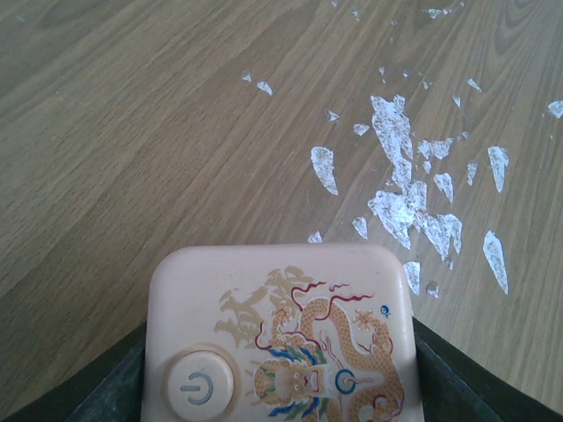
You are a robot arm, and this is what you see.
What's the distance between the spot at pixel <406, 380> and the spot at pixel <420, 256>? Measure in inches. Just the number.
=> 5.1
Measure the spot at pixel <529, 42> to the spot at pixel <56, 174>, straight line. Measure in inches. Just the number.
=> 13.6
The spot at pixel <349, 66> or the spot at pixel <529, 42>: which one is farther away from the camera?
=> spot at pixel <529, 42>
